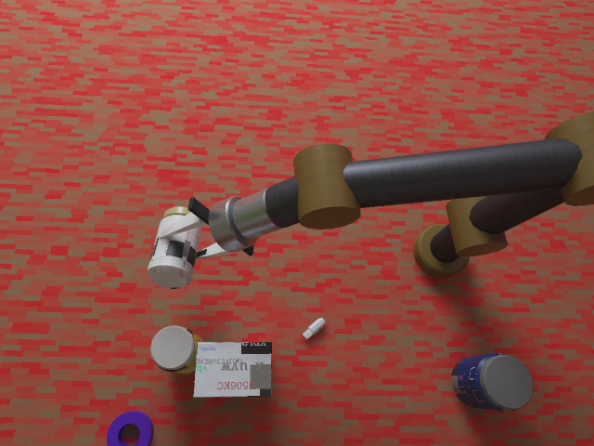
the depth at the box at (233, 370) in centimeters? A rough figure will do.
approximately 53 centimeters

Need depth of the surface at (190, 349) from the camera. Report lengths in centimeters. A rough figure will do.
approximately 56 centimeters

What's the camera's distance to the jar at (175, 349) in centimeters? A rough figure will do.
approximately 56 centimeters

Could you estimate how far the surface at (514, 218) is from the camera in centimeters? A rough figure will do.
approximately 55 centimeters

